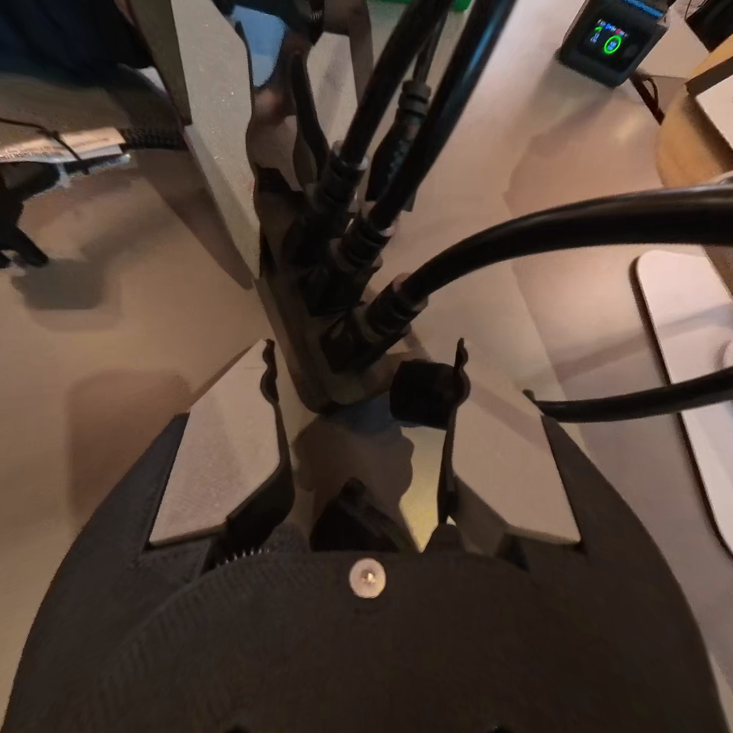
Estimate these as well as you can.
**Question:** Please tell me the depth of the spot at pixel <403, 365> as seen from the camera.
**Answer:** 15.0 centimetres

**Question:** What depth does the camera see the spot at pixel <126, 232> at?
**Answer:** 17.4 centimetres

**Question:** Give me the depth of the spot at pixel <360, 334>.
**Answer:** 11.3 centimetres

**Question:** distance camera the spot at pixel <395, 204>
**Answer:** 9.4 centimetres

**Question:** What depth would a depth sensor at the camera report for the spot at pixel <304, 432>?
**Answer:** 15.7 centimetres

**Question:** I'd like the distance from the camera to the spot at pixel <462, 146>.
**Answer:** 25.1 centimetres

